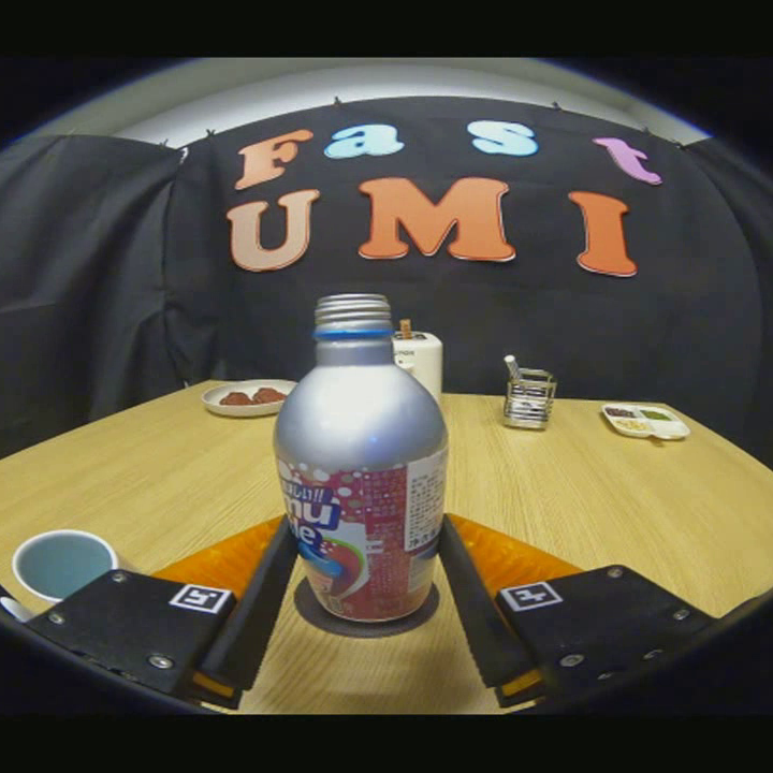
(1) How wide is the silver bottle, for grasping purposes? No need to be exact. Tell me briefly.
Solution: Edge to edge, the silver bottle spans 6 cm.
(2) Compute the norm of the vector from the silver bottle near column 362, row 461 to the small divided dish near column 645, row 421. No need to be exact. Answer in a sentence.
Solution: Measured in 3D, the distance from the silver bottle to the small divided dish is 59 cm.
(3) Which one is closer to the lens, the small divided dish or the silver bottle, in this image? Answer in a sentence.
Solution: Between the small divided dish and the silver bottle, the one closer to the camera is the silver bottle.
